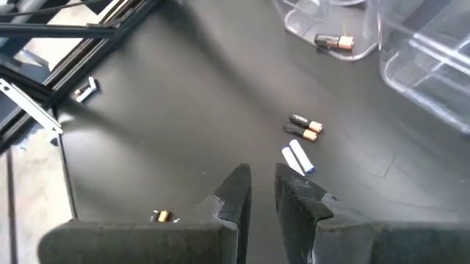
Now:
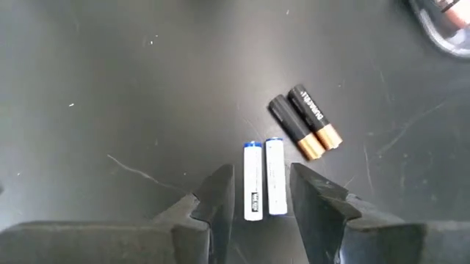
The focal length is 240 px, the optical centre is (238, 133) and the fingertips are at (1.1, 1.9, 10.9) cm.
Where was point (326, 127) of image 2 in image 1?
[311, 123]
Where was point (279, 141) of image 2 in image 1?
[294, 140]
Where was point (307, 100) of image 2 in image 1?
[297, 117]
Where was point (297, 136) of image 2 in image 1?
[301, 133]
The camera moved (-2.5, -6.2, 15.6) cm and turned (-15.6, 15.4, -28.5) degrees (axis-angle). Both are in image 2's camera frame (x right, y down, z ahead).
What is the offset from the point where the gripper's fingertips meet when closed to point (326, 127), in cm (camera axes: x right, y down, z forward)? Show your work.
In image 1: (311, 123)
Lens distortion: small
With the camera's turn undone = (311, 123) rotated by (15.6, -15.4, 28.5) degrees = (260, 80)
Parallax in x = 260 − 326 = -66 px
Pixels from centre = 260 − 238 = 22 px
Depth = (focal length × move right − pixels from centre × move ahead) ÷ parallax = (240 × (-2.5) − 22 × 15.6) ÷ (-66) = (-600 − 343.2) ÷ (-66) = -943.2 ÷ (-66) = 14.3 cm
Right of the camera = (x − centre x) × depth ÷ focal length = (326 − 238) × 14.3 ÷ 240 = 5.2 cm
Down from the camera = (y − centre y) × depth ÷ focal length = (127 − 133) × 14.3 ÷ 240 = -0.4 cm
From the fingertips = (right, down, depth) − fingertips = (5.2, -0.4, 14.3) − (1.1, 1.9, 10.9) = (4.1, -2.3, 3.4) cm
Would closing now pinch that exact spot? no
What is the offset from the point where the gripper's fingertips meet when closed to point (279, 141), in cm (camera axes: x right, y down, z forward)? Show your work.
In image 1: (294, 140)
Lens distortion: small
With the camera's turn undone = (294, 140) rotated by (15.6, -15.4, 28.5) degrees = (237, 87)
Parallax in y = 87 − 141 = -54 px
Pixels from centre = 87 − 133 = -46 px
Depth = (focal length × move down − pixels from centre × move ahead) ÷ parallax = (240 × (-6.2) − (-46) × 15.6) ÷ (-54) = (-1488 − (-717.6)) ÷ (-54) = -770.4 ÷ (-54) = 14.3 cm
Right of the camera = (x − centre x) × depth ÷ focal length = (279 − 238) × 14.3 ÷ 240 = 2.4 cm
Down from the camera = (y − centre y) × depth ÷ focal length = (141 − 133) × 14.3 ÷ 240 = 0.5 cm
From the fingertips = (right, down, depth) − fingertips = (2.4, 0.5, 14.3) − (1.1, 1.9, 10.9) = (1.3, -1.4, 3.4) cm
Would closing now pinch that exact spot? no
